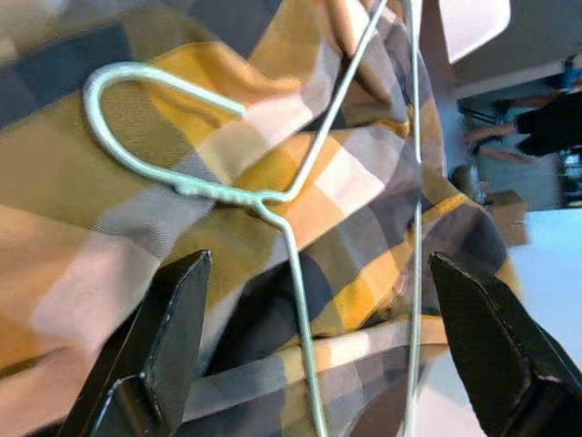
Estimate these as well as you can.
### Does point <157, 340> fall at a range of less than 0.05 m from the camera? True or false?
false

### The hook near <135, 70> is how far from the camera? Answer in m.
0.097

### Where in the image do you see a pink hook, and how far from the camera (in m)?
not in view

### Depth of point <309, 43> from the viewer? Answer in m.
0.155

